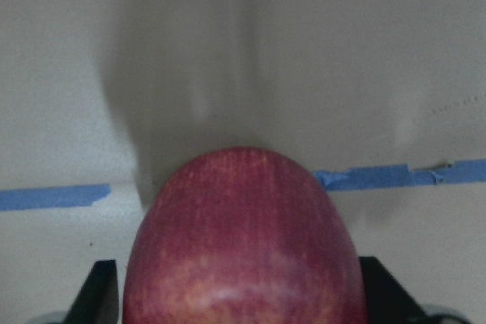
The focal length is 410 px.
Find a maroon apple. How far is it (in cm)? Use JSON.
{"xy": [243, 250], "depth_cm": 10.9}
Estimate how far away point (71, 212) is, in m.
0.164
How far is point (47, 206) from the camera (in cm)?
16.3
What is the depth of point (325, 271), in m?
0.110
